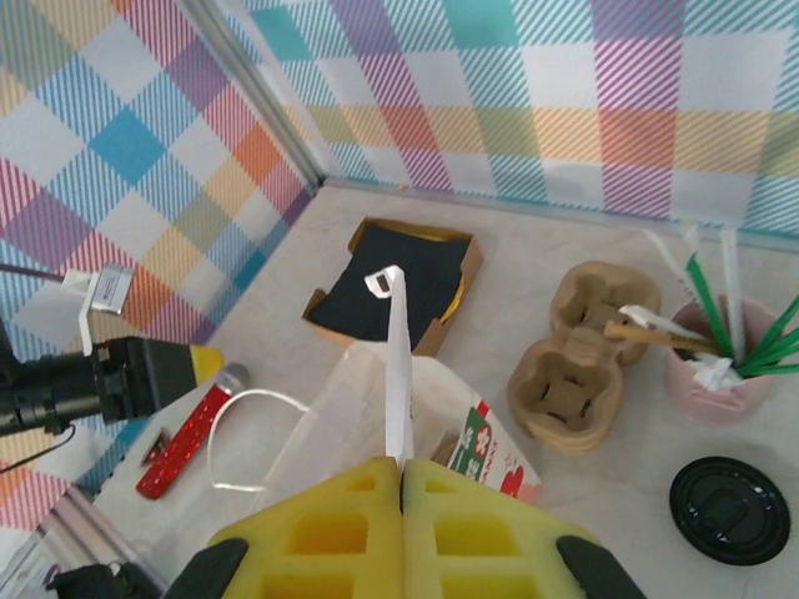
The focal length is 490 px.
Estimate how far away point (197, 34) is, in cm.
80.6
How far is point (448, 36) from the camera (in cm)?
62.5
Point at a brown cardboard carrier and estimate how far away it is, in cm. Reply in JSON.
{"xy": [567, 381], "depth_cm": 55.1}
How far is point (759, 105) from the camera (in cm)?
50.5
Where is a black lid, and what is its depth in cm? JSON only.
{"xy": [730, 512], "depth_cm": 44.5}
